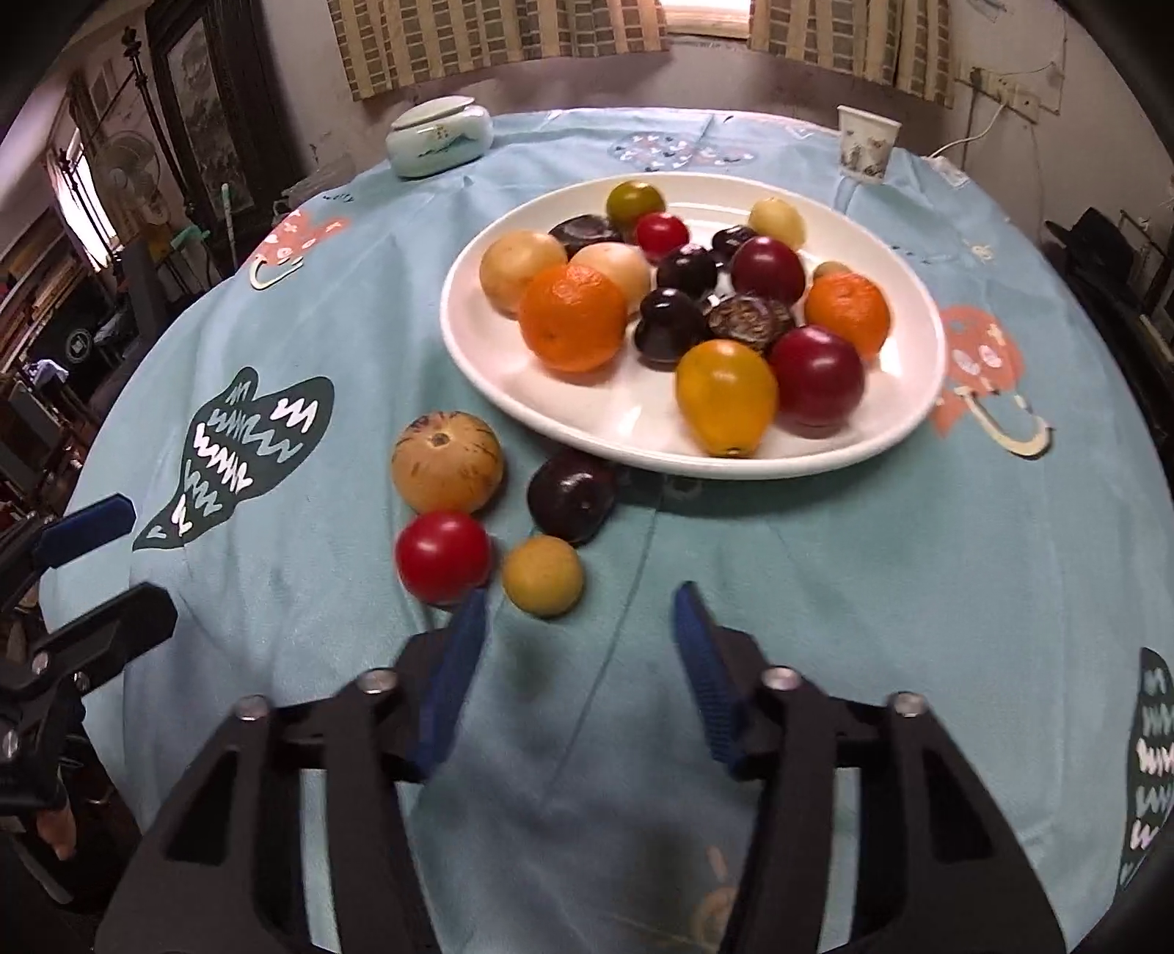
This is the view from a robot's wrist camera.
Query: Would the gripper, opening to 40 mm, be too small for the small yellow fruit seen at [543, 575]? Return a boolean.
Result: False
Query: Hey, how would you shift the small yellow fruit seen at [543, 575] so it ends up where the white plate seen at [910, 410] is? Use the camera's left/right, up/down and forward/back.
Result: Right: 137 mm, up: 55 mm and forward: 5 mm.
